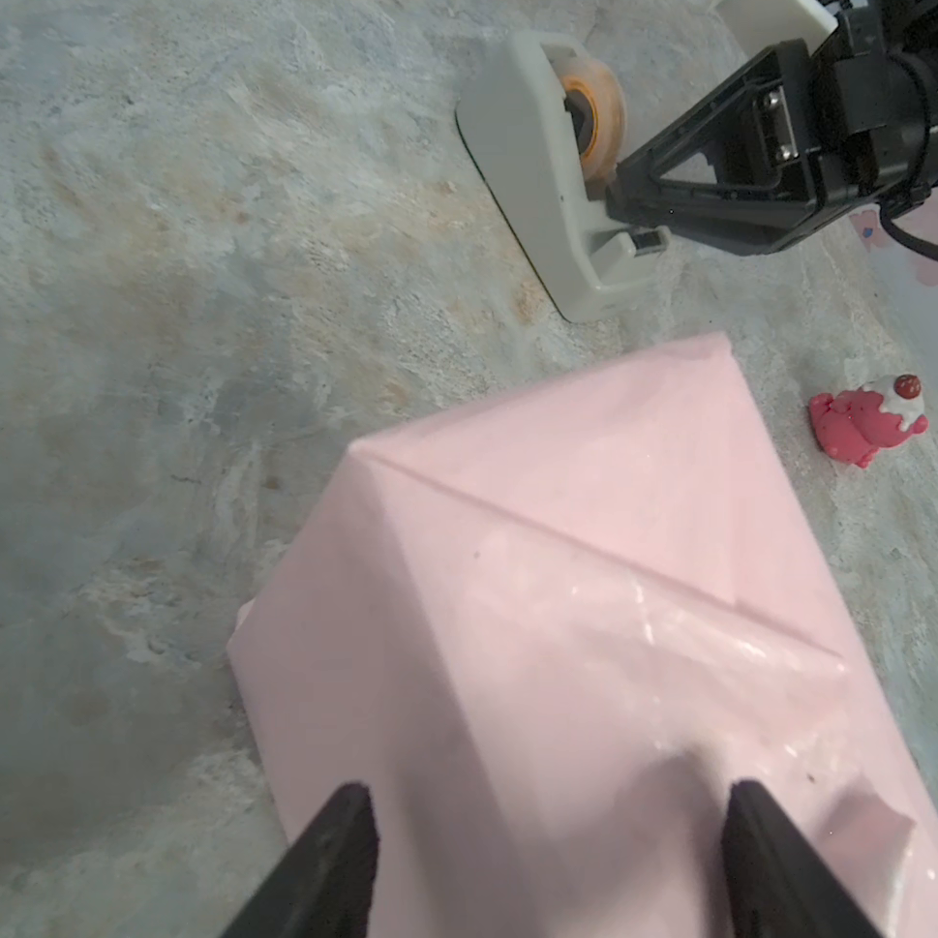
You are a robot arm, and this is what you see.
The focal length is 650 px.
Vertically, in the tool's frame, how far is it from the tool tip's line to the grey tape dispenser?

6 cm up.

Distance of the grey tape dispenser from the lens?

28 cm.

